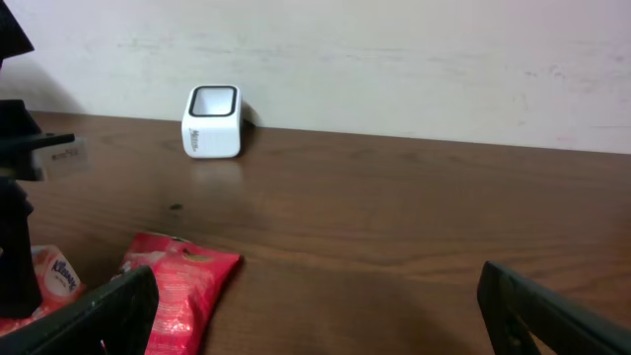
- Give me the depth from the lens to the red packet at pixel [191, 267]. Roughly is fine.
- It's about 27 centimeters away.
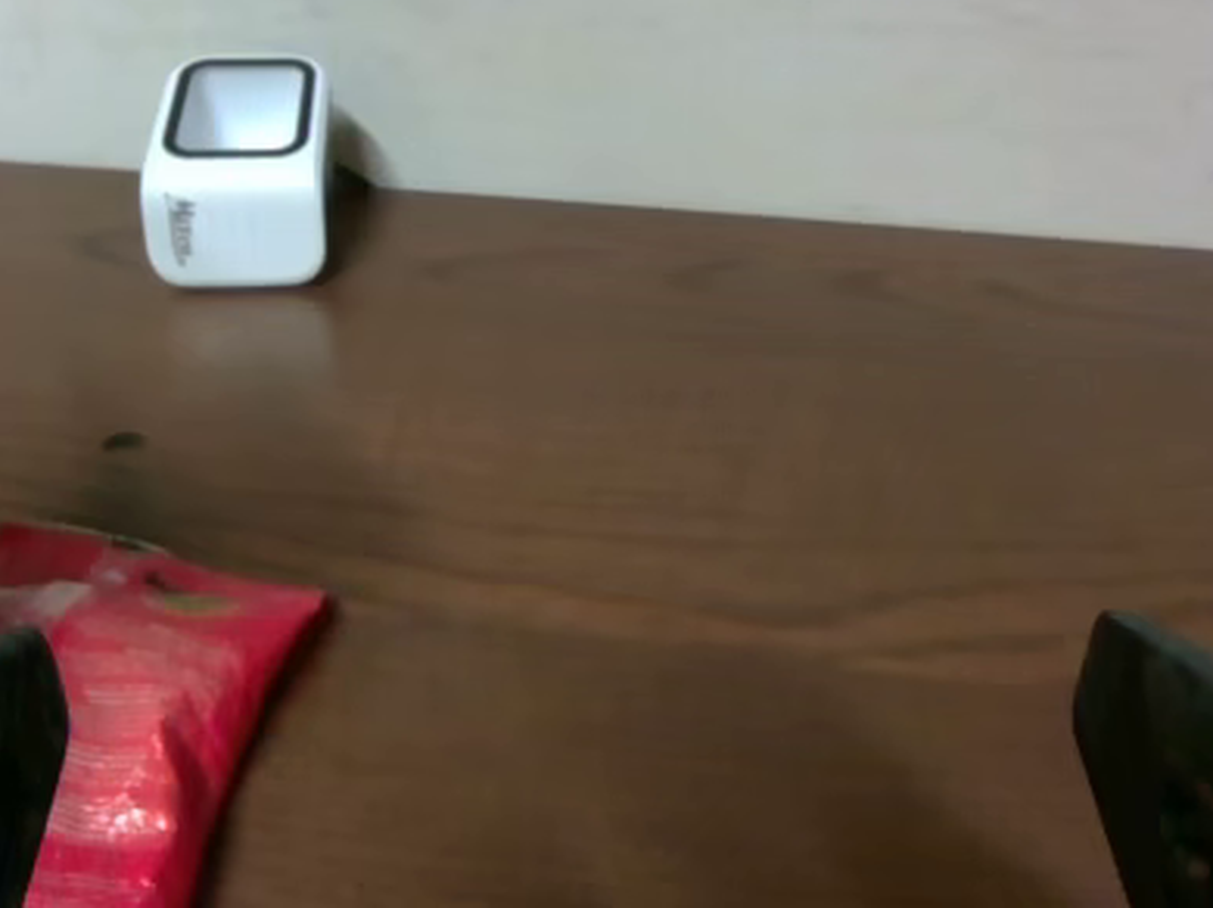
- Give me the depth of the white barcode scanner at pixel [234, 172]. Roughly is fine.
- It's about 48 centimeters away.
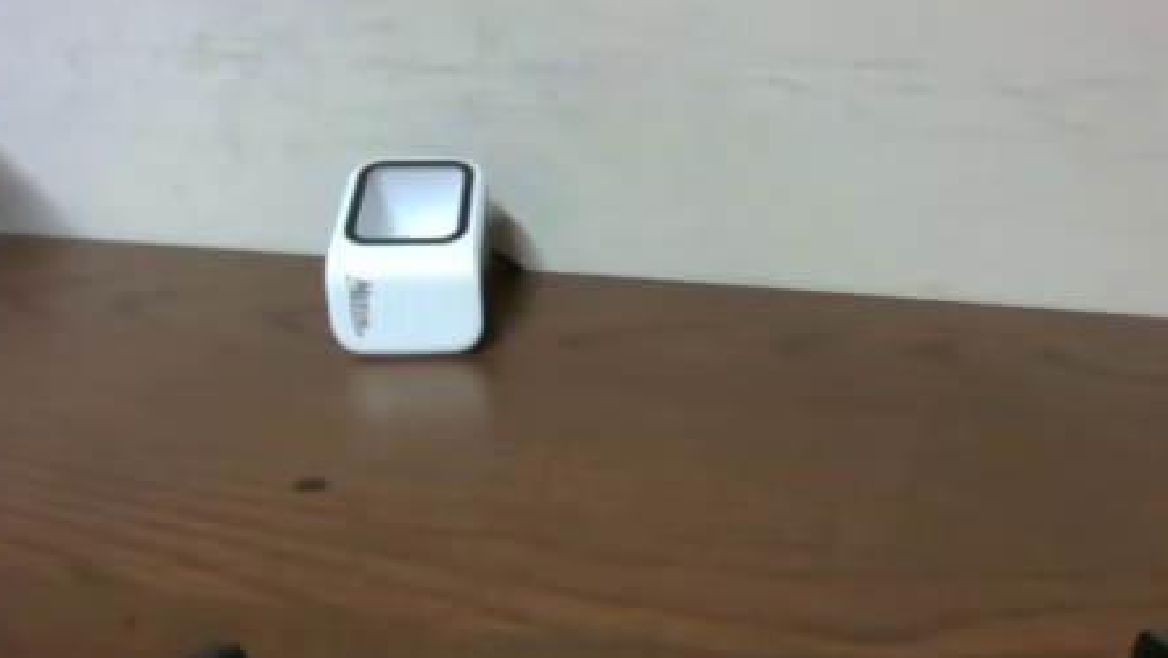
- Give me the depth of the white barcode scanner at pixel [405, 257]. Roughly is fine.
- It's about 48 centimeters away.
